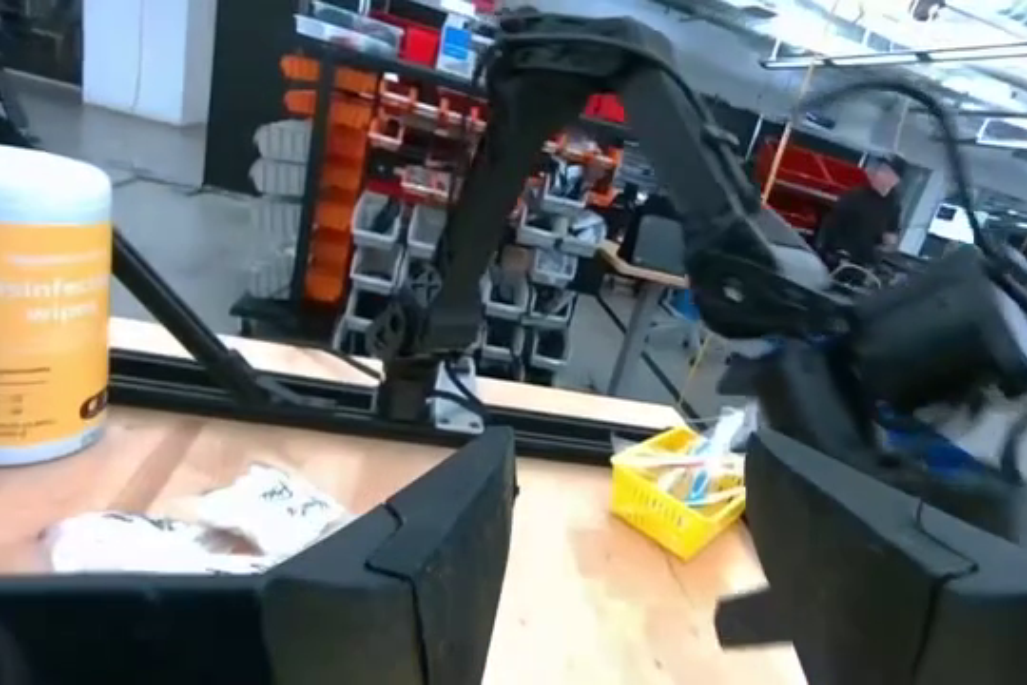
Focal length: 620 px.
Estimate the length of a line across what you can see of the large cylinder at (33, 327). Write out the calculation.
Actual size ≈ 22.6 cm
Edges: (33, 151), (33, 461)
Apparent size = 461 - 151 = 310 px
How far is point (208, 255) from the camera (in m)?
3.145
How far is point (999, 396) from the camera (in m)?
0.264
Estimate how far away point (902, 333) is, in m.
0.284
